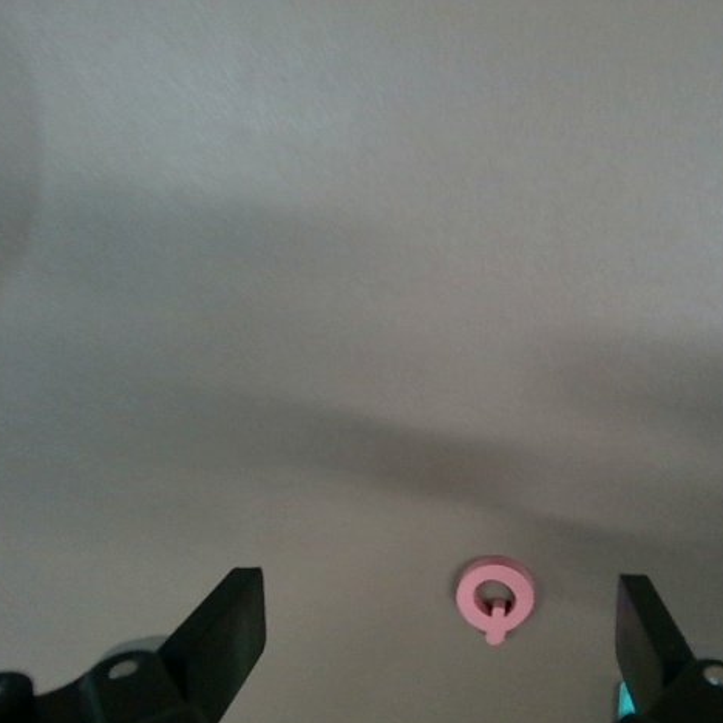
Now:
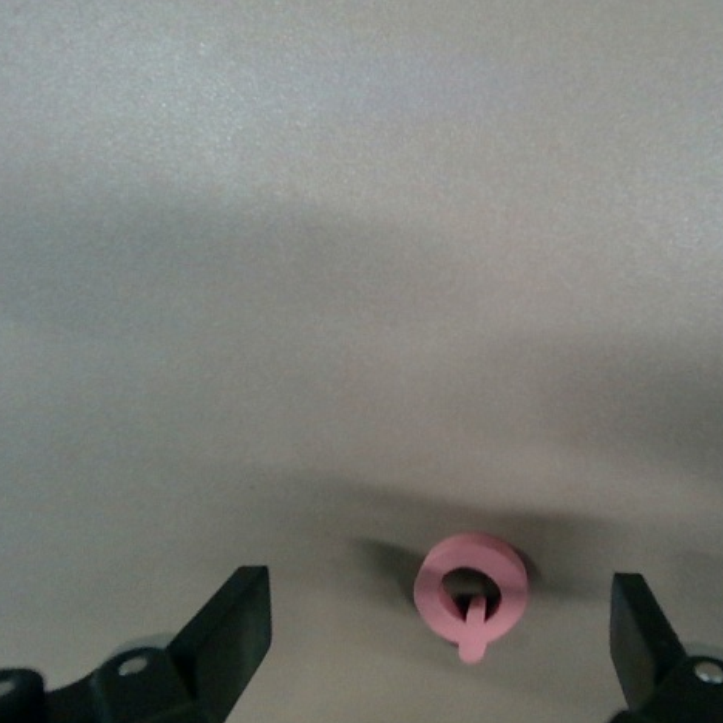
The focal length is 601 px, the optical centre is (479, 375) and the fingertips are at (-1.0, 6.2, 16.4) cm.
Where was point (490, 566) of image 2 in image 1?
[508, 578]
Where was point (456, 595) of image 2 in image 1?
[483, 597]
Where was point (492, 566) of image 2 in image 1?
[509, 578]
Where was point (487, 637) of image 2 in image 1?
[507, 626]
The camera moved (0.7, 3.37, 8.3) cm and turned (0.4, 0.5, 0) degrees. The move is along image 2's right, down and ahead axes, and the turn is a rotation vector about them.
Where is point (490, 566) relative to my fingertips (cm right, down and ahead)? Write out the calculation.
Same point in image 1: (508, 578)
Lens distortion: small
Without the rotation = (508, 578) rotated by (-0.4, -0.5, 0) degrees = (503, 583)
Parallax in y = 583 - 566 = 17 px
Pixels from centre = 583 - 375 = 208 px
Depth = (focal length * move down - pixels from centre * move ahead) / parallax = (601 * 3.37 - 208 * 8.3) / 17 = (2025.37 - 1726.4) / 17 = 298.97 / 17 = 17.6 cm
Right of the camera = (x - centre x) * depth / focal length = (490 - 479) * 17.6 / 601 = 0.3 cm
Down from the camera = (y - centre y) * depth / focal length = (566 - 375) * 17.6 / 601 = 5.6 cm
From the fingertips = (right, down, depth) - fingertips = (0.3, 5.6, 17.6) - (-1.0, 6.2, 16.4) = (1.3, -0.6, 1.2) cm
If I closed now, would that point be between the fingertips? maybe
